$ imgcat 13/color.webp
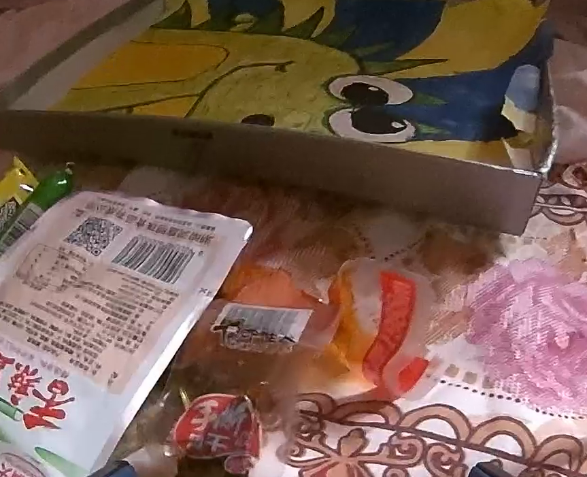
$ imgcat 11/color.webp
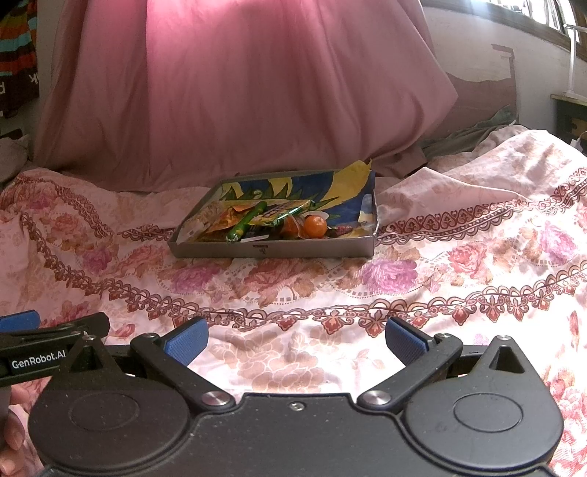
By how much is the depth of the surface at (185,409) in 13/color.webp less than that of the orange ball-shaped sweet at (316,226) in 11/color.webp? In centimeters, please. 24.1 centimetres
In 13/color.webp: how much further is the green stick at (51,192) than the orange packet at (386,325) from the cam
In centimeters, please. About 7.3 centimetres
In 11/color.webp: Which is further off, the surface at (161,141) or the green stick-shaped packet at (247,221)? The surface at (161,141)
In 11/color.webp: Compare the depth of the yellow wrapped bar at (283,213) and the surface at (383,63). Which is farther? The surface at (383,63)
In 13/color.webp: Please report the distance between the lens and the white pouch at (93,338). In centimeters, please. About 16.9 centimetres
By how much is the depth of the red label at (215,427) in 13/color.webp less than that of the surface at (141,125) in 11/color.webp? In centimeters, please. 59.9 centimetres
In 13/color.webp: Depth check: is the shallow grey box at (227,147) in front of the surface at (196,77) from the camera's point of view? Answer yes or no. Yes
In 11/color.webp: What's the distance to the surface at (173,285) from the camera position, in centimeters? About 39.6 centimetres
